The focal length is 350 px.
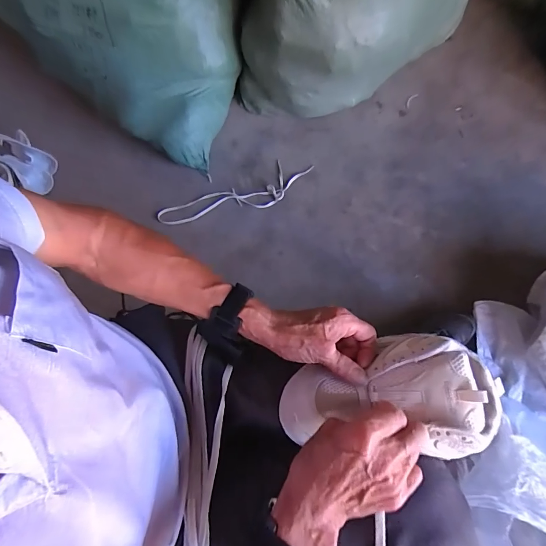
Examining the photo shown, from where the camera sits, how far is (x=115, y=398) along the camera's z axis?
282 mm

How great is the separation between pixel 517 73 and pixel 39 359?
1.44m

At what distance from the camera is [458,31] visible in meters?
1.08

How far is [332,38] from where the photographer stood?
0.76 meters

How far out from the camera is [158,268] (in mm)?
369

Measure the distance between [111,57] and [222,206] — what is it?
510 mm

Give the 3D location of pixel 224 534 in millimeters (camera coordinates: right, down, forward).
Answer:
(-52, 272, 387)

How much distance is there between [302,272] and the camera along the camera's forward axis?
974 millimetres

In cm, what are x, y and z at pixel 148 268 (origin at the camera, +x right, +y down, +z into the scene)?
(-13.2, -0.6, 36.8)

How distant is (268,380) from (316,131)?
0.87 meters

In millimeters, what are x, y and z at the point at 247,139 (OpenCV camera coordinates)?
(-83, -432, 1092)

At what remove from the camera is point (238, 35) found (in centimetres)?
96.2

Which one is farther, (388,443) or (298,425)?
(298,425)

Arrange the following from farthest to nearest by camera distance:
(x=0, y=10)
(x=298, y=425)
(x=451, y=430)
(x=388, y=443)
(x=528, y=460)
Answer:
1. (x=0, y=10)
2. (x=528, y=460)
3. (x=298, y=425)
4. (x=451, y=430)
5. (x=388, y=443)

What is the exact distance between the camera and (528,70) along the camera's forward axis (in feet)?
3.62

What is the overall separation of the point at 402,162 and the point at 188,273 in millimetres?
864

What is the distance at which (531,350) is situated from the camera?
80.6cm

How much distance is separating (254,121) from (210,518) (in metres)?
1.02

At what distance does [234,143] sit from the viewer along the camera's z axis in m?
1.09

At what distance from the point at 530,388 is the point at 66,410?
0.99 meters

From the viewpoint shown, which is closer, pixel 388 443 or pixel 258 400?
pixel 388 443

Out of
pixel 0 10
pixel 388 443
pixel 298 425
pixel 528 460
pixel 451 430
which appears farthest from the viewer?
pixel 0 10

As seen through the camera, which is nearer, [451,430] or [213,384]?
[451,430]
